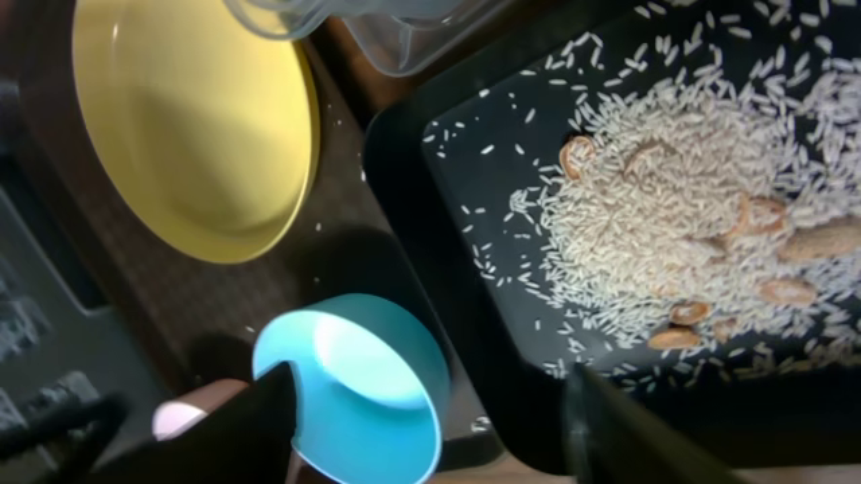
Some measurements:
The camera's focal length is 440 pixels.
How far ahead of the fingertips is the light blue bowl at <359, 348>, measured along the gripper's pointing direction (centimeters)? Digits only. 15.4
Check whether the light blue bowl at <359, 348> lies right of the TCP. No
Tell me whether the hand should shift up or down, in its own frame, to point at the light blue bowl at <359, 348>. down
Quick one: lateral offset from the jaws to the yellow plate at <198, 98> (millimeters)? left by 142
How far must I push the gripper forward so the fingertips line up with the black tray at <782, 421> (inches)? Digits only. 2.5
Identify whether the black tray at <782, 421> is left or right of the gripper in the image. right
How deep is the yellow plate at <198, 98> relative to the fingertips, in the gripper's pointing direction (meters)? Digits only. 0.207
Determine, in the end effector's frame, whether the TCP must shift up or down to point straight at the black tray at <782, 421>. down
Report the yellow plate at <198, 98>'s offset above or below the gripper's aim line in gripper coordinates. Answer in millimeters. up by 39
